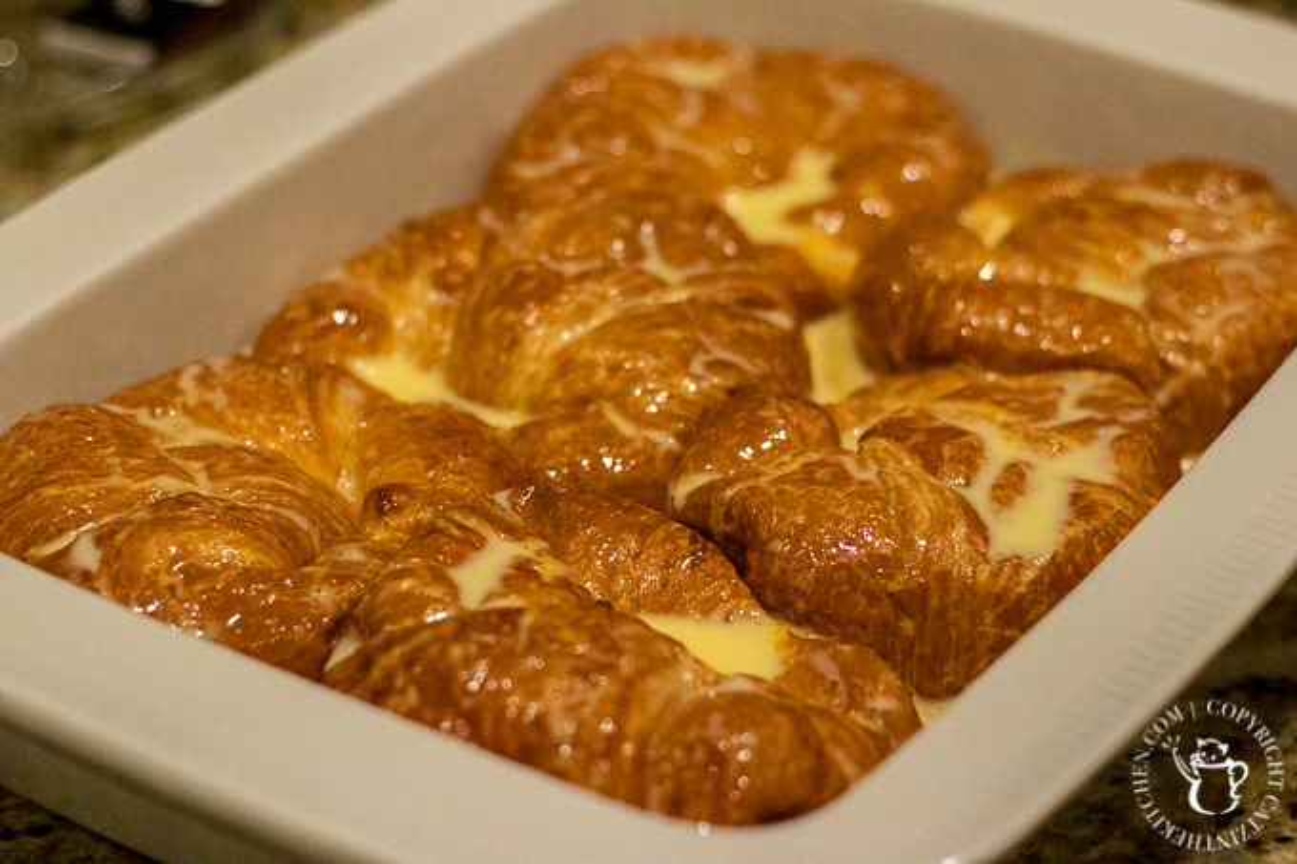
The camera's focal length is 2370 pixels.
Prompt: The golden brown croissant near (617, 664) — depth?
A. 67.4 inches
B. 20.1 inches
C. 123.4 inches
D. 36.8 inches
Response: B.

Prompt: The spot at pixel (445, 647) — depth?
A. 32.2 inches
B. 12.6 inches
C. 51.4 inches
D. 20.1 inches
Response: D.

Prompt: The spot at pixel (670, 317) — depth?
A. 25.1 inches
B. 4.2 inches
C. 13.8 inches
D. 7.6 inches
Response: A.

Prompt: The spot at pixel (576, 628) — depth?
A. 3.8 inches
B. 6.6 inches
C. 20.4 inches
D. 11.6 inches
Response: C.

